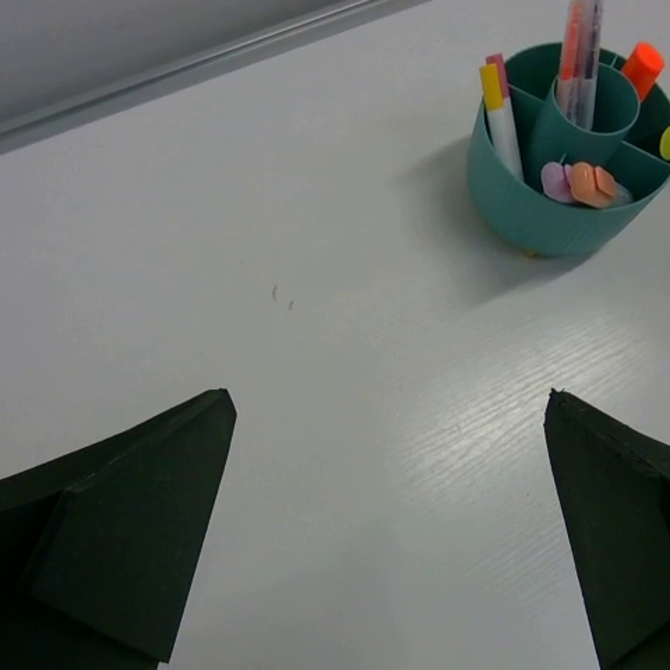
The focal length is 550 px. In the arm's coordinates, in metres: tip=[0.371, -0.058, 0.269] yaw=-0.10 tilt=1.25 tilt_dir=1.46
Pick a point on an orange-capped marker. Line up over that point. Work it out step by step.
Orange-capped marker: pixel (644, 66)
Where the gripper would land: (382, 497)
Gap right in the image ≈ 0.175 m
Gap up in the image ≈ 0.269 m
Image right, in the arm's axes = (cos(yaw), sin(yaw)) = (cos(-0.10), sin(-0.10)) = (0.995, -0.100)
Image up, in the arm's axes = (-sin(yaw), cos(yaw)) = (0.100, 0.995)
Move = gap right × image right + gap up × image up = 0.175 × (0.995, -0.100) + 0.269 × (0.100, 0.995) = (0.201, 0.250) m
Goal = tip + move = (0.371, -0.058) + (0.201, 0.250) = (0.572, 0.192) m
Distance to move = √(0.201² + 0.250²) = 0.321 m
Lined up before the move (within 0.02 m)? 0.321 ≥ 0.02, so no
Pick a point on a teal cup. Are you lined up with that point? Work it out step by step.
Teal cup: pixel (545, 226)
Where the gripper would land: (382, 497)
Gap right in the image ≈ 0.117 m
Gap up in the image ≈ 0.185 m
Image right, in the arm's axes = (cos(yaw), sin(yaw)) = (cos(-0.10), sin(-0.10)) = (0.995, -0.100)
Image up, in the arm's axes = (-sin(yaw), cos(yaw)) = (0.100, 0.995)
Move = gap right × image right + gap up × image up = 0.117 × (0.995, -0.100) + 0.185 × (0.100, 0.995) = (0.135, 0.172) m
Goal = tip + move = (0.371, -0.058) + (0.135, 0.172) = (0.506, 0.114) m
Distance to move = √(0.135² + 0.172²) = 0.219 m
Lined up (within 0.02 m)? 0.219 ≥ 0.02, so no
